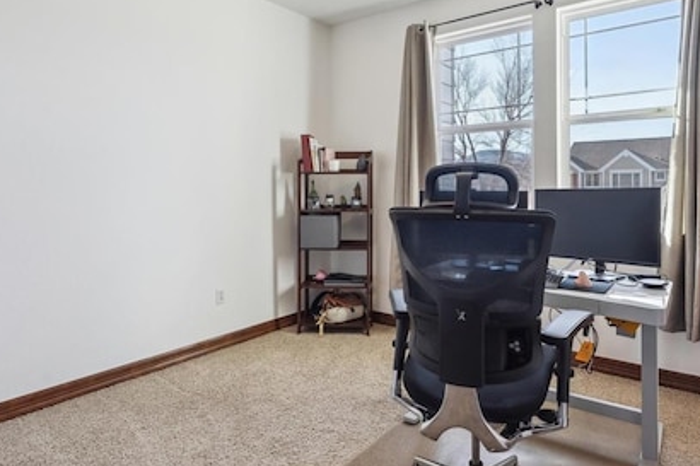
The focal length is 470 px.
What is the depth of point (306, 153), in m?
3.947
